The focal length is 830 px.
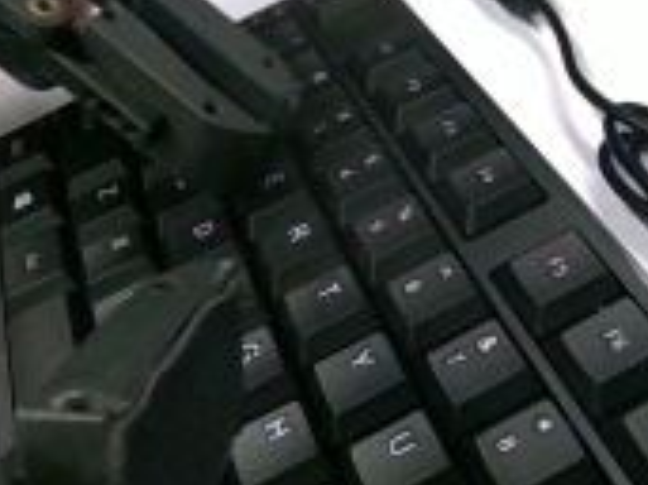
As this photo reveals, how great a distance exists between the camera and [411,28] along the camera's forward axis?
0.716 feet

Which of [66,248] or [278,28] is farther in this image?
[278,28]

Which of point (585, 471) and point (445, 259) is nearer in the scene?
point (585, 471)

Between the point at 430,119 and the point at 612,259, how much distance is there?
0.057 m

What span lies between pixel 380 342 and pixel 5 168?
0.429 ft

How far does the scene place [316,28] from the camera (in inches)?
9.11

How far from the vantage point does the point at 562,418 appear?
130 mm

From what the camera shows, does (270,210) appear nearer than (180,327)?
No

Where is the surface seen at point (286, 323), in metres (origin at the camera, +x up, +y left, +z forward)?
(-0.016, 0.007, 0.167)

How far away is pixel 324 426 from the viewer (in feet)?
0.496

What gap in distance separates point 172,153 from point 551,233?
82mm

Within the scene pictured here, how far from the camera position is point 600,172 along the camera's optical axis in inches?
7.48

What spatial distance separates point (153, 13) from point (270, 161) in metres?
0.041

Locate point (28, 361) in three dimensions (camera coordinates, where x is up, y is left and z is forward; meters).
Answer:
(-0.025, 0.061, 0.181)

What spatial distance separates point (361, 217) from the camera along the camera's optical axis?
0.583 feet

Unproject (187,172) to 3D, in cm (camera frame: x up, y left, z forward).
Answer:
(1.5, 2.9, 18.4)

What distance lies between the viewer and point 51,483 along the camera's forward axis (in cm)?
6.6

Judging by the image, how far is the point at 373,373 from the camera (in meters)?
0.148

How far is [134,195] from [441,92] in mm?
79

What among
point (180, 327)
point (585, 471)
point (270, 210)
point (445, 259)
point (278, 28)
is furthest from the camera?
point (278, 28)

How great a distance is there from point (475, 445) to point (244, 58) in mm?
97

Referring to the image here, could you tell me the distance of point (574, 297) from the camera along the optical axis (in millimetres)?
144

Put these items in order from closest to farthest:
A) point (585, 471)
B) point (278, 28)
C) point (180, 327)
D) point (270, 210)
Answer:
1. point (180, 327)
2. point (585, 471)
3. point (270, 210)
4. point (278, 28)
